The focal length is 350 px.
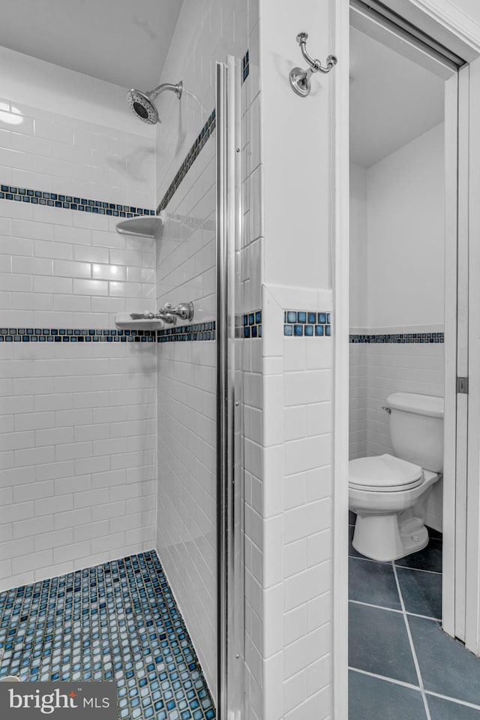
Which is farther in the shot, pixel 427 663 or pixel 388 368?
pixel 388 368

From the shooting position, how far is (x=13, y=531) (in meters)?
1.60

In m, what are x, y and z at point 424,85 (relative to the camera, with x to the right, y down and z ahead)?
(0.92, -1.37, 1.76)

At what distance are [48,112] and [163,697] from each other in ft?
7.77

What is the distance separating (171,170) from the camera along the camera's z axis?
5.20 feet

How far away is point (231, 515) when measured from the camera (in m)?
0.86

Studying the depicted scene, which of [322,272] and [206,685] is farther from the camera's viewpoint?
[206,685]

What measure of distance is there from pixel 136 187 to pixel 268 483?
5.62 ft

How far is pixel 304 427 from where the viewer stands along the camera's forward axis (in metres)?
0.83

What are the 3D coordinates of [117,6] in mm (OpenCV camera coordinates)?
(-476, -1372, 1359)

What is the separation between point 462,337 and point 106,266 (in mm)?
1612

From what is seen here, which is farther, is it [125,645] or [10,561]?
[10,561]

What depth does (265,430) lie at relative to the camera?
0.77m

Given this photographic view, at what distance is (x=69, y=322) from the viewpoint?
5.60 ft

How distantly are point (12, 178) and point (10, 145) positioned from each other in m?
0.15

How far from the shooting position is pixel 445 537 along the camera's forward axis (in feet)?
4.21

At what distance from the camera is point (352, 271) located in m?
2.45

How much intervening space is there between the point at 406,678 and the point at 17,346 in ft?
6.43

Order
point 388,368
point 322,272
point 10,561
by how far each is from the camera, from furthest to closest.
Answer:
point 388,368 > point 10,561 > point 322,272

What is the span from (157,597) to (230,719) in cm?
74

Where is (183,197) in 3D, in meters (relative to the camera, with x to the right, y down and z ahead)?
(-0.22, -0.64, 1.39)

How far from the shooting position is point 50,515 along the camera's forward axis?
167 cm

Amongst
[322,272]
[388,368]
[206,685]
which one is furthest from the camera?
[388,368]
